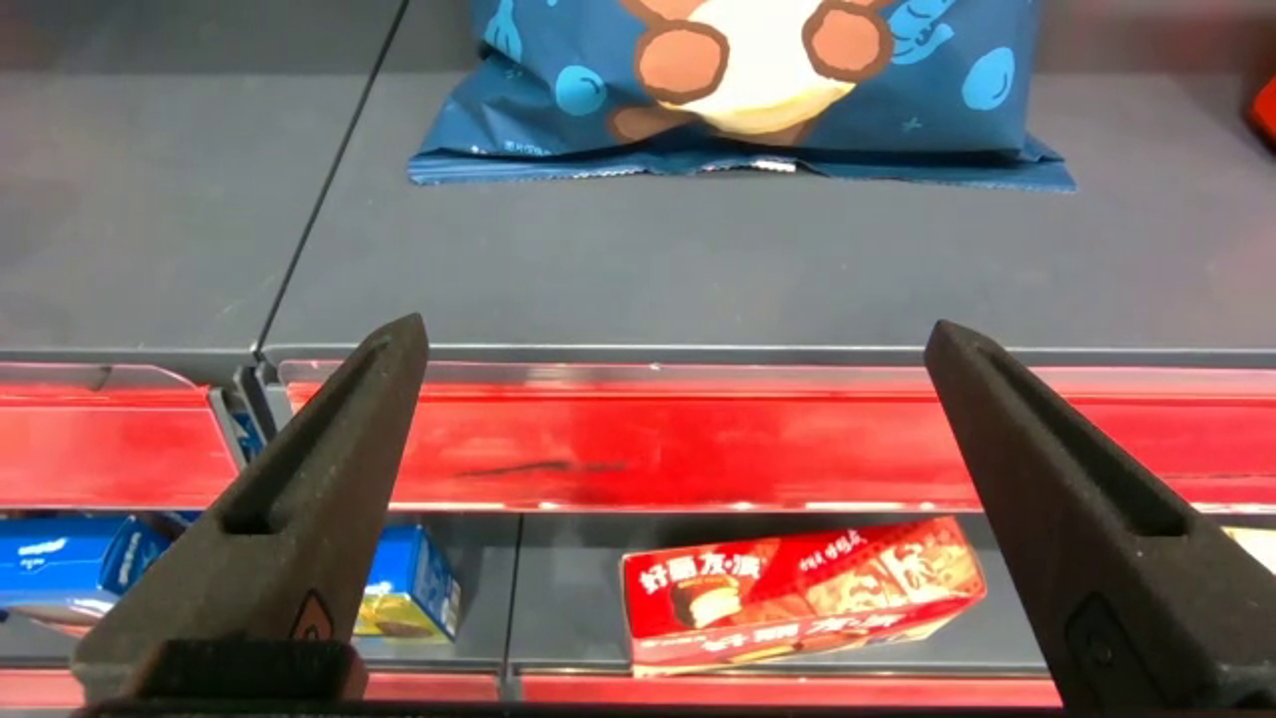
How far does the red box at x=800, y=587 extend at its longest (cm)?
24.1 cm
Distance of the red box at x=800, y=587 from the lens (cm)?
43.3 cm
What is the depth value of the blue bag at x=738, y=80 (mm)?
178 mm
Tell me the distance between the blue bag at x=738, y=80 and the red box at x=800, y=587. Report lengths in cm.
35.2 cm
